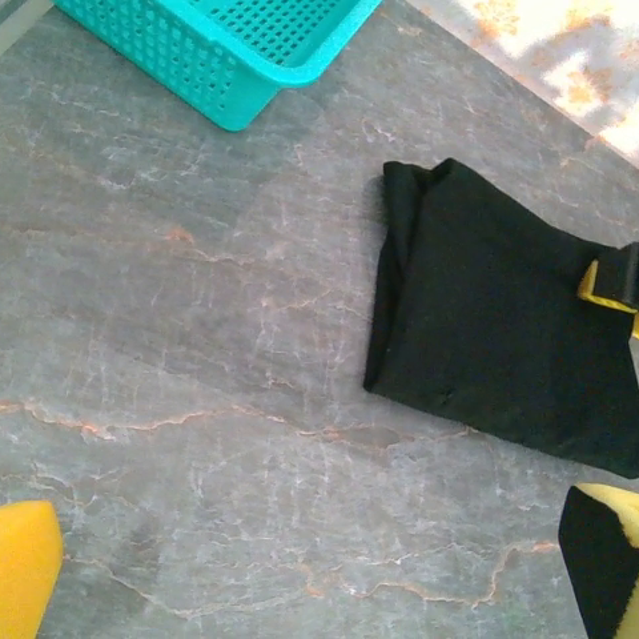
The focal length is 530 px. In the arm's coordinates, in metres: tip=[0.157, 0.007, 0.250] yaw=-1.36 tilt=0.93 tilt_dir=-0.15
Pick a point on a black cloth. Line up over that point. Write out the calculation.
Black cloth: at (486, 340)
Spot straight below the gripper: (130, 532)
Gap right in the image: about 0.255 m
Gap up in the image: about 0.144 m
Image right, in the arm's axes = (cos(yaw), sin(yaw)) = (cos(-1.36), sin(-1.36)) = (0.209, -0.978)
Image up, in the arm's axes = (-sin(yaw), cos(yaw)) = (0.978, 0.209)
Move = gap right * image right + gap up * image up = 0.255 * (0.209, -0.978) + 0.144 * (0.978, 0.209) = (0.194, -0.219) m
Target = tip + move = (0.157, 0.007) + (0.194, -0.219) = (0.351, -0.212) m
Length of the move = sqrt(0.194^2 + (-0.219)^2) = 0.293 m
Lined up already (within 0.02 m)? 0.293 >= 0.02, so no
